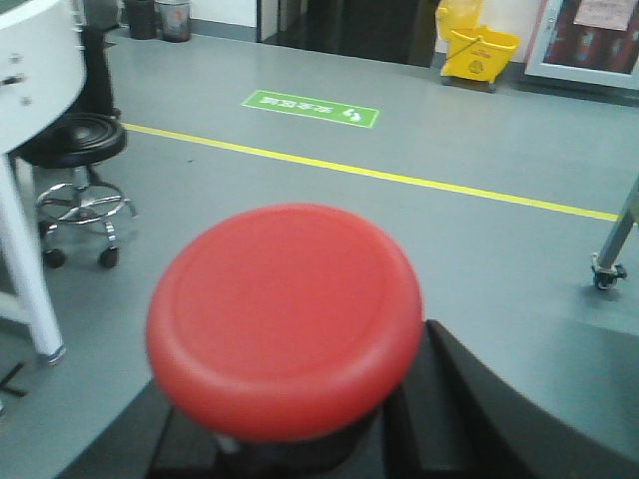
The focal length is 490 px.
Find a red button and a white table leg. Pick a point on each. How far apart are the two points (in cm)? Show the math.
Red button: at (285, 317), depth ≈ 7.2 cm
White table leg: at (25, 270), depth ≈ 119.8 cm
Difference in the image plane ≈ 69.8 cm
Depth difference = 119.8 − 7.2 = 112.6 cm
Total distance = √(difference in the image plane² + depth difference²) = √(69.8² + 112.6²) = 132.5 cm
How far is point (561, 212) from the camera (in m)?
2.15
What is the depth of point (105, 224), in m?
1.69
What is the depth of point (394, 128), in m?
2.78
